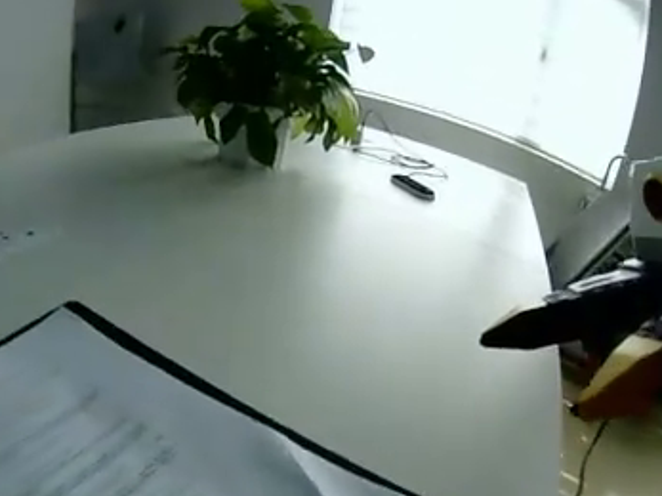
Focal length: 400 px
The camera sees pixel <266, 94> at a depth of 25.8 in.
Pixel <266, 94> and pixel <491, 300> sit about 18.9 in from each other.
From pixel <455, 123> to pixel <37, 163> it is 78.3 in.
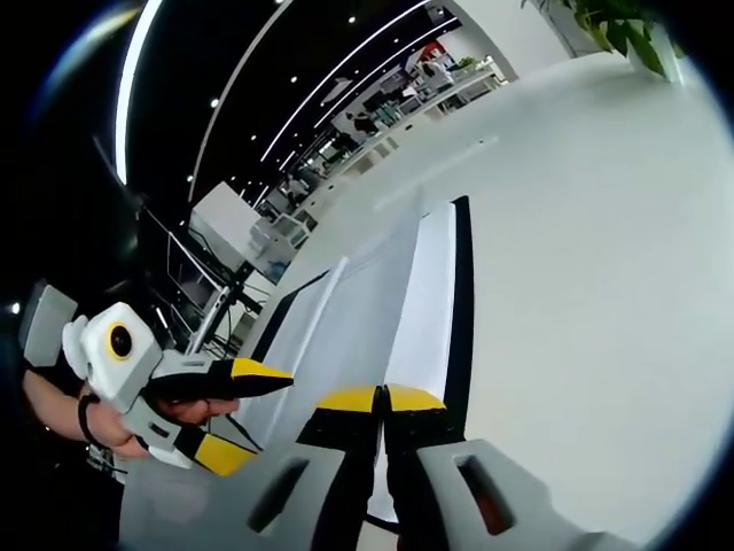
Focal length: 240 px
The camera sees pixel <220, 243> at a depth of 149.6 in.
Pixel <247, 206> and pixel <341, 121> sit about 111.6 in from each other.
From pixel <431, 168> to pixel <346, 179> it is 96.4 in.
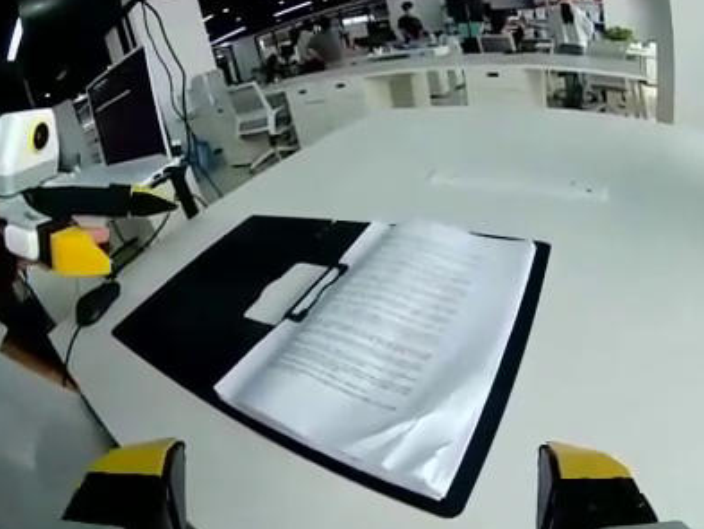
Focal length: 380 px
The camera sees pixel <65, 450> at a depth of 10.6 in.
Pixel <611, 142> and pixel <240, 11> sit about 217.9 in from each other.
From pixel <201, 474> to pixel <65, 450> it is 7.2 in.
